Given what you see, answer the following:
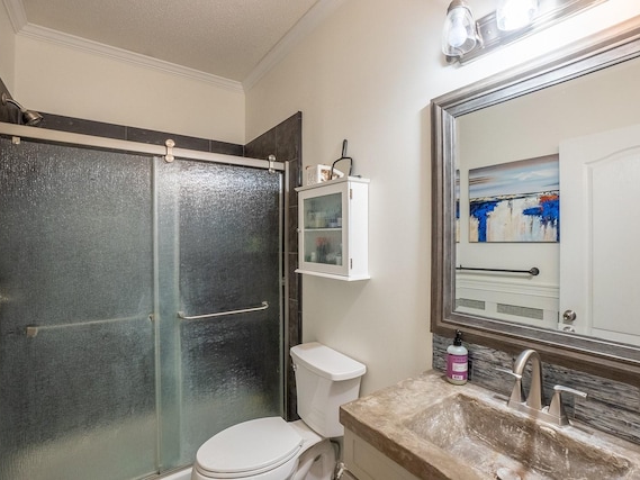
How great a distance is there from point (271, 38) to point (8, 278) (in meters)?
1.81

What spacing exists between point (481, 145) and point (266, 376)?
1.69 meters

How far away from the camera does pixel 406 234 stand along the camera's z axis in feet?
4.21

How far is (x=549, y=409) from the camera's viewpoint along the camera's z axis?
83cm

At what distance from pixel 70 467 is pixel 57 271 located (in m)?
0.89

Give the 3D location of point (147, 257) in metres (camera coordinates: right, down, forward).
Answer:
(-0.84, 0.09, 1.64)

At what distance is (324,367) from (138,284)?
977mm

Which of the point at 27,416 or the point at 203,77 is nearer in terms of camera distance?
the point at 27,416

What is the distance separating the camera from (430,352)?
3.90 ft

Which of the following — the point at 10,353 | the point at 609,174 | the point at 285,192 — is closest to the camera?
the point at 609,174

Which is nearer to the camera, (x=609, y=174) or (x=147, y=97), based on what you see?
(x=609, y=174)

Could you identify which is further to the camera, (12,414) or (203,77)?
(203,77)

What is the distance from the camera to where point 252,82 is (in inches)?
98.9

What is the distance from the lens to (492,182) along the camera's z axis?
105 centimetres

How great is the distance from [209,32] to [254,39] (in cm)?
26

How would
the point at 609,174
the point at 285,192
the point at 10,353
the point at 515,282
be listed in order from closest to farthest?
the point at 609,174, the point at 515,282, the point at 10,353, the point at 285,192

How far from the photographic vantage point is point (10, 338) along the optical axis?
1.38 m

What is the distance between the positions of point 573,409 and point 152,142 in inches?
101

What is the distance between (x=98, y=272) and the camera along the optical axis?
5.03 feet

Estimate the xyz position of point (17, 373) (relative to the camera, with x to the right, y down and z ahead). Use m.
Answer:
(-1.26, 0.56, 1.40)

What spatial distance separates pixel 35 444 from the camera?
1.44 metres

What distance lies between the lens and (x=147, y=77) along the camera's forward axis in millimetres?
2310

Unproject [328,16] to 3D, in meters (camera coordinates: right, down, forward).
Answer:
(0.05, -1.15, 1.70)
